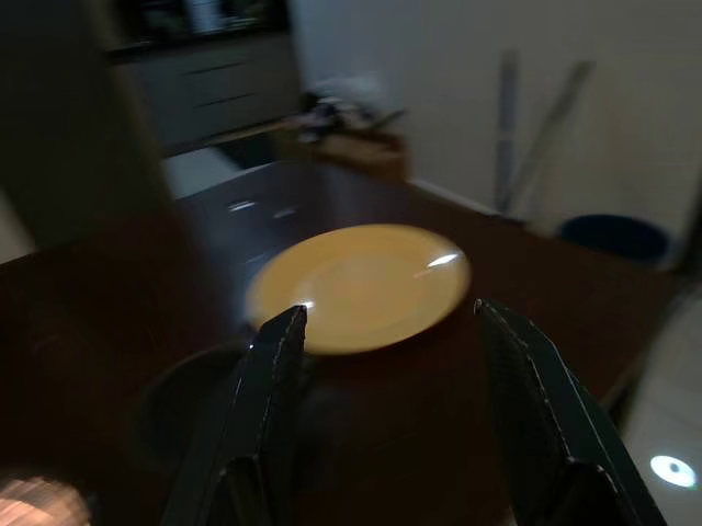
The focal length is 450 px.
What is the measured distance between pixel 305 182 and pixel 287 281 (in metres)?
0.33

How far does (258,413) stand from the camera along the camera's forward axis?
73mm

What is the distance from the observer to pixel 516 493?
0.08 meters

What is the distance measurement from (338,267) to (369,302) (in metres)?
0.08

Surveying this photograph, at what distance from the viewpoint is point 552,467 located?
0.07m

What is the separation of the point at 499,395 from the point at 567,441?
0.069 ft

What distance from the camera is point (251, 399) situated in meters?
0.08

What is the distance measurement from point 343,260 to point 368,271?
0.124 feet

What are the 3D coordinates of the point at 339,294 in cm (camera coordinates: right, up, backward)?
(-1.6, -3.3, -45.5)

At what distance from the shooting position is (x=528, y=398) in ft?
0.26

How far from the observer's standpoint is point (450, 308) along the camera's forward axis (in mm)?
400

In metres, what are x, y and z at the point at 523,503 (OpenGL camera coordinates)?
(0.029, -0.042, -0.077)

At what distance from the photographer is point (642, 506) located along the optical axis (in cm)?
6.1

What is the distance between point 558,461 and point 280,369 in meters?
0.05

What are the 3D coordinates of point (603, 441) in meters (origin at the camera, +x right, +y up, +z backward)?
(0.038, -0.028, -0.068)

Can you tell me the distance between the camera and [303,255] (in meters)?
0.51

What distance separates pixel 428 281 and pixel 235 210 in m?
0.38

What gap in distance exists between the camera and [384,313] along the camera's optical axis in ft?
1.36
